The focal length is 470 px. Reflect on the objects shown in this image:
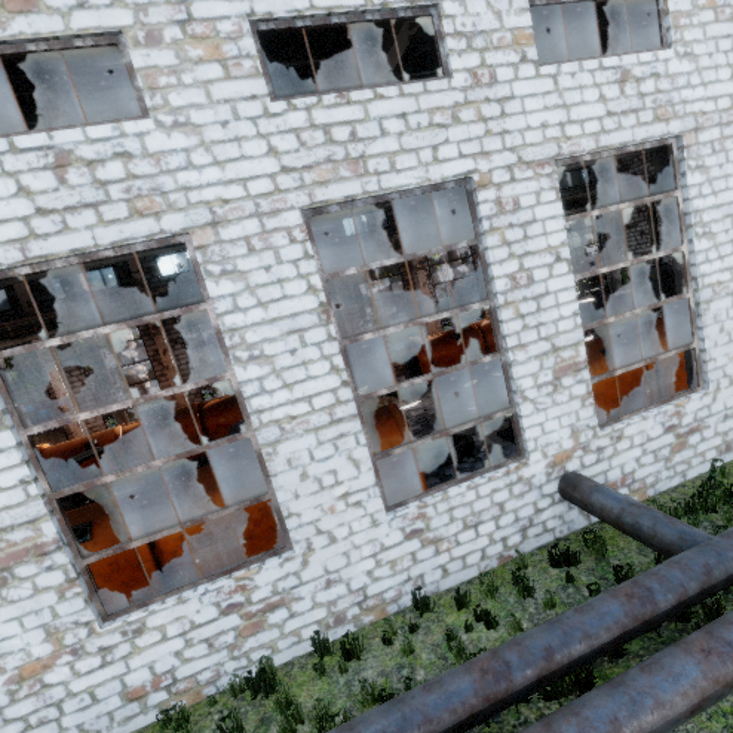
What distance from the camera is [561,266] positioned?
837 centimetres

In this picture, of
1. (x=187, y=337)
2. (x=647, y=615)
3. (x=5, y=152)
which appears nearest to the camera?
(x=647, y=615)

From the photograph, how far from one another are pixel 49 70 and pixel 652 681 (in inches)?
562

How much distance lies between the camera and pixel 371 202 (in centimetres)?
764

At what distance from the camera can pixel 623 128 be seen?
8401 mm

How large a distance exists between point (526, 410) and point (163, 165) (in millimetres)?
6868

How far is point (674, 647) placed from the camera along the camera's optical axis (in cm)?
455

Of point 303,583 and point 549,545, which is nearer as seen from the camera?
point 303,583

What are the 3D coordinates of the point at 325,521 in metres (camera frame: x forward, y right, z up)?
(7.81, -0.63, -2.56)

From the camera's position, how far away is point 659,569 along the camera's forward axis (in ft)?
18.6

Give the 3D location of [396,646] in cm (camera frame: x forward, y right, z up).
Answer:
(746, 52, -452)

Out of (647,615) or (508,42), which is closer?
(647,615)

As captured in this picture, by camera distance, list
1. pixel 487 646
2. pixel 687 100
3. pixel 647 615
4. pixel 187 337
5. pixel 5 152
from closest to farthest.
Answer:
pixel 647 615, pixel 5 152, pixel 487 646, pixel 687 100, pixel 187 337

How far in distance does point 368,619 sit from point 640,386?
31.3 feet

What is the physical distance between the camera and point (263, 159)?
23.3ft

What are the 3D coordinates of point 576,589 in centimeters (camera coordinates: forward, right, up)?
(746, 351, -372)

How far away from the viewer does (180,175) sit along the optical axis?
6.88 m

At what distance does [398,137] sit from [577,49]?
11.7 metres

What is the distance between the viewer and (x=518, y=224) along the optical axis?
8102 millimetres

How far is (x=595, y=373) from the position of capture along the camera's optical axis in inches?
481

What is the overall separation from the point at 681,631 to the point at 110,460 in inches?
789

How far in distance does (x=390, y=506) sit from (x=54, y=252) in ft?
20.2

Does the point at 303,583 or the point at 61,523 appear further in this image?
the point at 303,583
